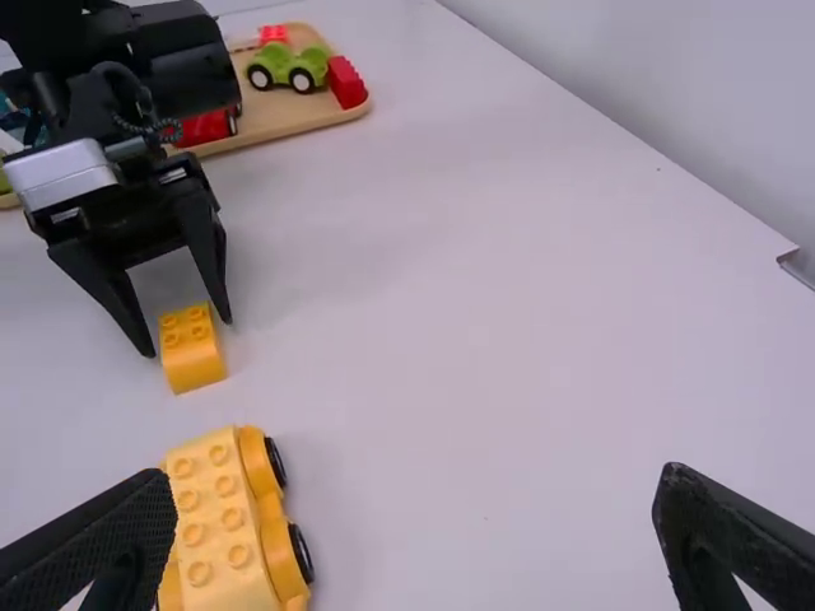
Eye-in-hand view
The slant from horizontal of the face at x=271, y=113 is 1°.
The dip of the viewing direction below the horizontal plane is 48°.
